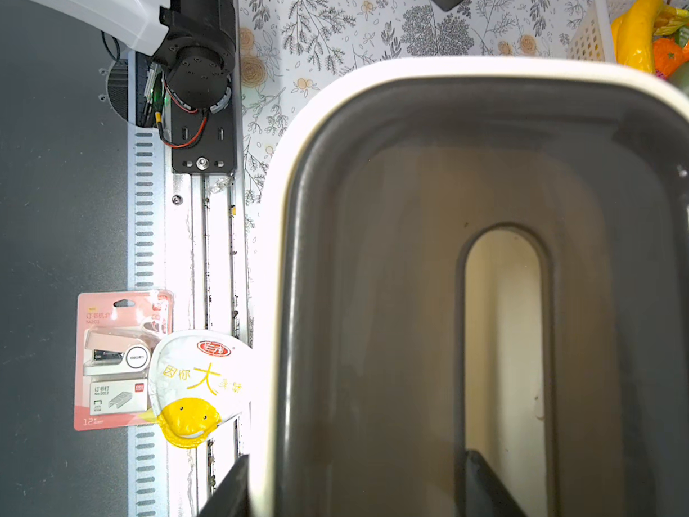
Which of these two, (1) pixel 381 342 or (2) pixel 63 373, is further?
(2) pixel 63 373

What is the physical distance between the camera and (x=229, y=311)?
0.448m

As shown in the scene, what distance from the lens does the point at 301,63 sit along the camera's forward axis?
498 mm

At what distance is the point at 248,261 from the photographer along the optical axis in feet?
1.504

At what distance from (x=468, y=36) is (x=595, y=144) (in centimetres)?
54.7

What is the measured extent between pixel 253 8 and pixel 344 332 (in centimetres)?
53.3

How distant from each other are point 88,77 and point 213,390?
1.229 ft

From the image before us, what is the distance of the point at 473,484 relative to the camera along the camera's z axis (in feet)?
0.257

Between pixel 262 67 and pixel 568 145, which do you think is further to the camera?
pixel 262 67

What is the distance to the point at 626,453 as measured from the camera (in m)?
0.096

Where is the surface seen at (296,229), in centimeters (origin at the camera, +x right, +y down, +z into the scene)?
(-0.9, -0.5, 7.6)

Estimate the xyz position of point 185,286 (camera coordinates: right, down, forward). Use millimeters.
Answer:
(-183, 30, 442)

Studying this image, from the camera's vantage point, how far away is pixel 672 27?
0.519 m

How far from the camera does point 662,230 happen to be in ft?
0.292

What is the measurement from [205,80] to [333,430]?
375 millimetres

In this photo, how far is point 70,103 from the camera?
44.6cm

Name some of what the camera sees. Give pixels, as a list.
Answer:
- top cream box (393, 299)

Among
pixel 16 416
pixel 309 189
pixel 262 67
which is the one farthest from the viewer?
pixel 262 67
